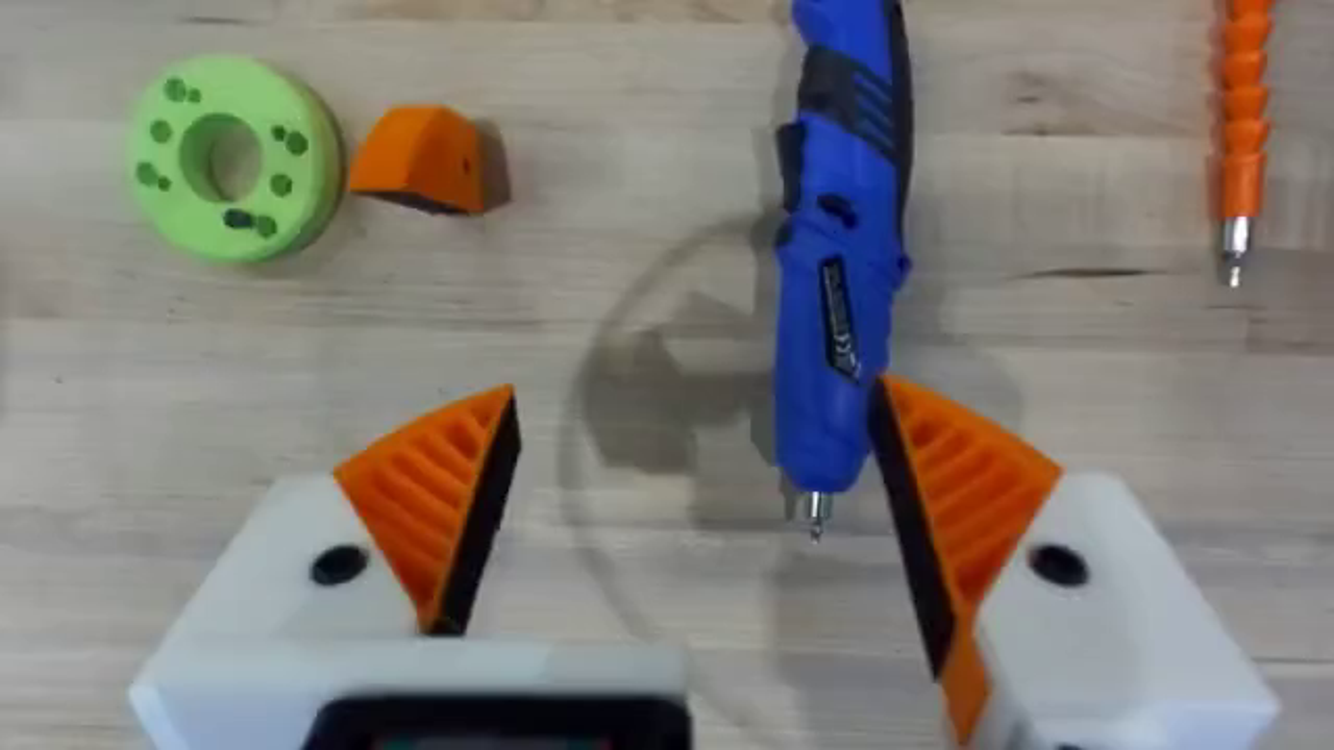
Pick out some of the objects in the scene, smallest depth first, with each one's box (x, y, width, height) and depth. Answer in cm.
- orange plastic part: [350, 106, 136, 109], 28.1 cm
- blue electric screwdriver: [773, 0, 140, 542], 30.0 cm
- orange plastic part: [1221, 0, 53, 219], 31.0 cm
- green plastic ring: [129, 56, 213, 206], 33.2 cm

